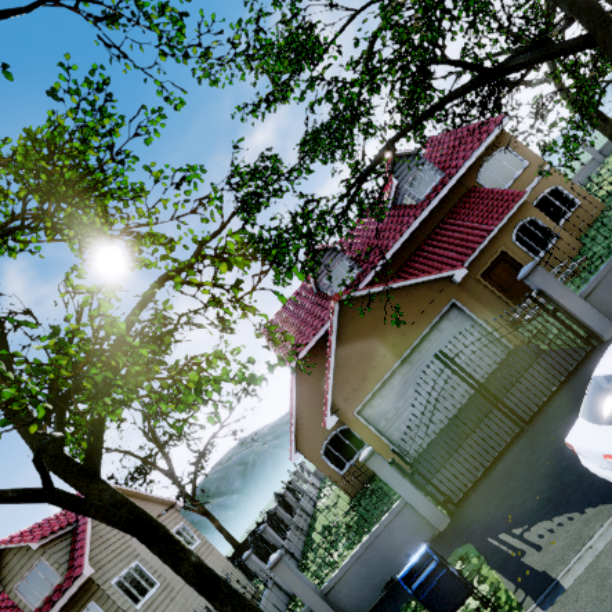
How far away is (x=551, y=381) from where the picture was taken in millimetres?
10970

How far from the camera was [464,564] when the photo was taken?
7884mm

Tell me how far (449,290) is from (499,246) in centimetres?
557

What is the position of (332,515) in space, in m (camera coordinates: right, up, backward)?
(1.32, -10.47, -20.87)

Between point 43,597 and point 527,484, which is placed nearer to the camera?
point 527,484

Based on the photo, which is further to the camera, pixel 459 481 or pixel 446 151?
pixel 446 151

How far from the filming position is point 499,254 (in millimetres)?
19072

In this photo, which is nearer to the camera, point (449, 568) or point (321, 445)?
point (449, 568)

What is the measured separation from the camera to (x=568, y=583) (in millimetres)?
5623

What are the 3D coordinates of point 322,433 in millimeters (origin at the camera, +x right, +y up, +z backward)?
(806, -6106, -20406)

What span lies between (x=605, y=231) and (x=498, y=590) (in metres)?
15.8

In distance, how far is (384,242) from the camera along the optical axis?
21.7m

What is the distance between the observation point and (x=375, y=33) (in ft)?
27.9

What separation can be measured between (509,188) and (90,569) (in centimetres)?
2363

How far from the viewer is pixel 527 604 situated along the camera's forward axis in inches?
233

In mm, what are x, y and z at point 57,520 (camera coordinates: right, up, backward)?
(-10004, -8675, -17000)

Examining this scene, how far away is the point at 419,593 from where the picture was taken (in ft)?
20.1

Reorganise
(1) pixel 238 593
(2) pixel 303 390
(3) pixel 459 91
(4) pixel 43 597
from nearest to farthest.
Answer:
(1) pixel 238 593, (3) pixel 459 91, (4) pixel 43 597, (2) pixel 303 390

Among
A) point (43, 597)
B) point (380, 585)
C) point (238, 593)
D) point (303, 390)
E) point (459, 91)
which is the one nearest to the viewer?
point (238, 593)

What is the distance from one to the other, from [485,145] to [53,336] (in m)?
21.4

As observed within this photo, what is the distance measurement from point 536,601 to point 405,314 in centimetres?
1000

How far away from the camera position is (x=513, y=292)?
18.8 metres

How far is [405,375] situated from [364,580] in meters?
6.80
